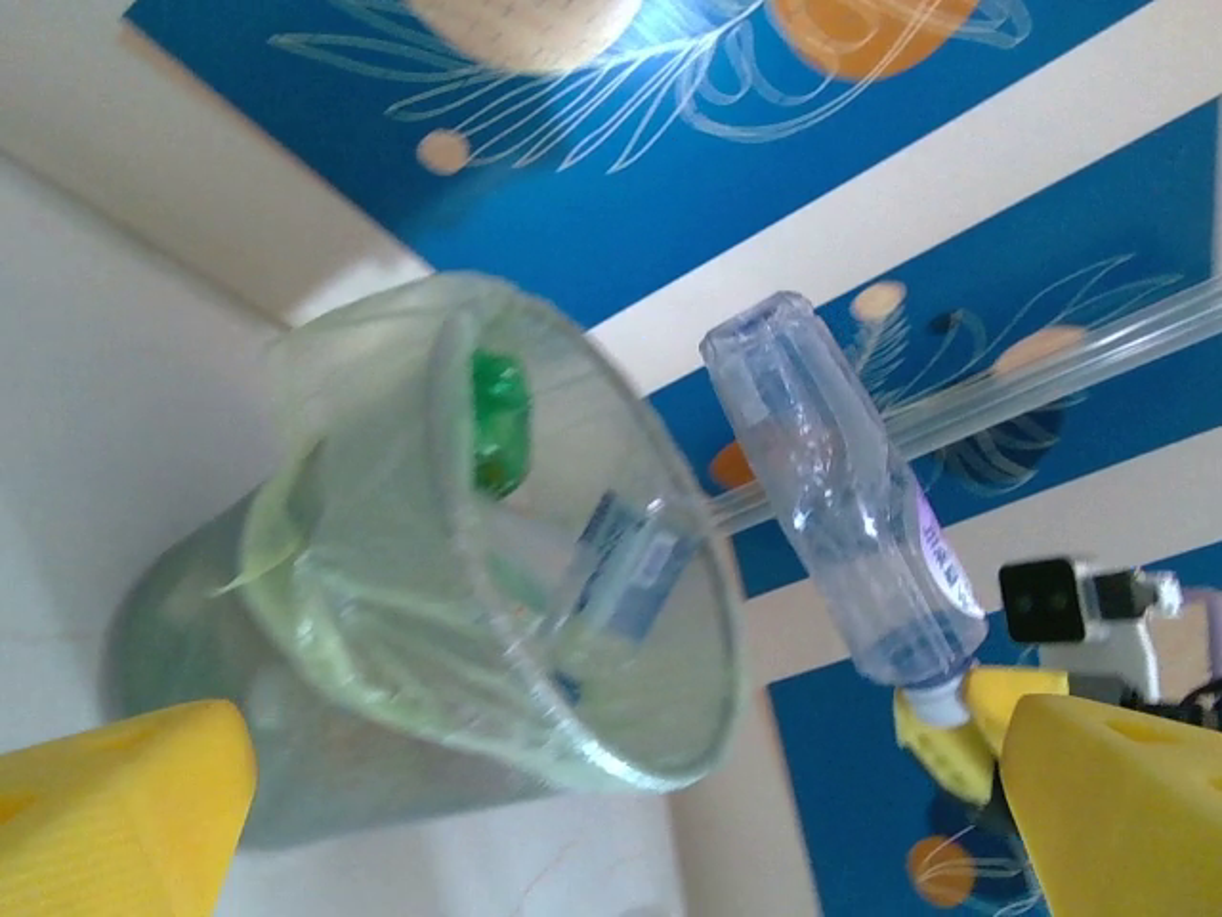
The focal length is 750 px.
The real-world length of the held bottle comes to approximately 185 mm.
The real width of the held bottle is roughly 54 mm.
Seen from the camera, the held bottle lies at a depth of 291 mm.
Along the camera's viewing axis, the bin is 288 mm out.
